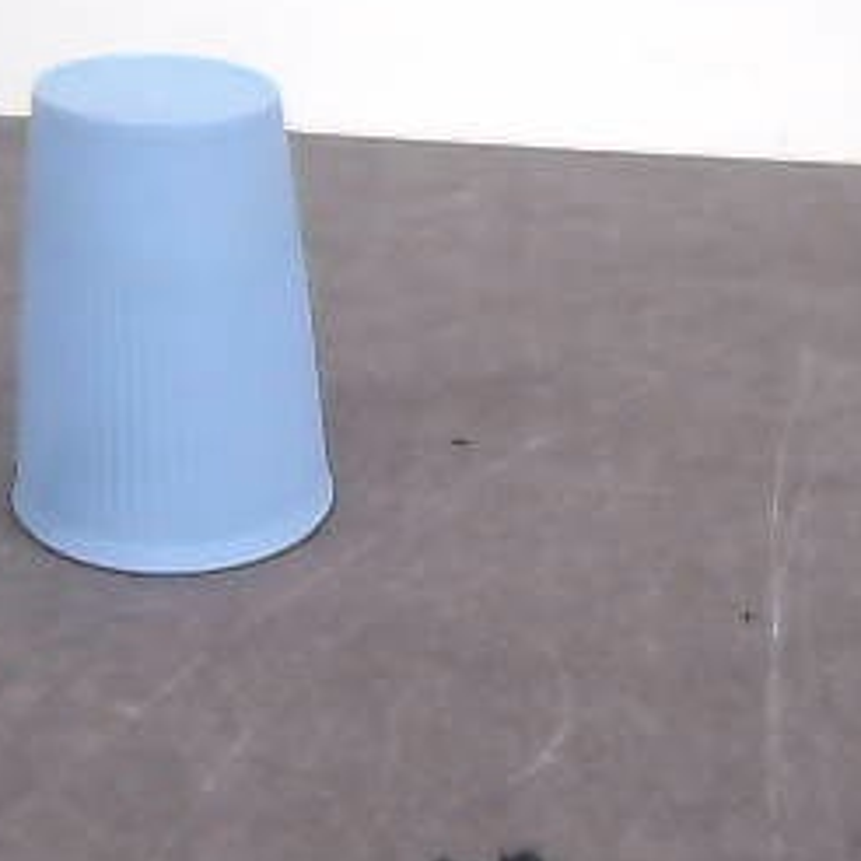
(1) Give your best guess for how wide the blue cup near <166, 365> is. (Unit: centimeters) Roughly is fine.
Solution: 7 centimeters
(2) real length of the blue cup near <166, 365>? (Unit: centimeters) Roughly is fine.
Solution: 12 centimeters
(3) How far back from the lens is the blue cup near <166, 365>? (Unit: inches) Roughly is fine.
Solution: 14 inches
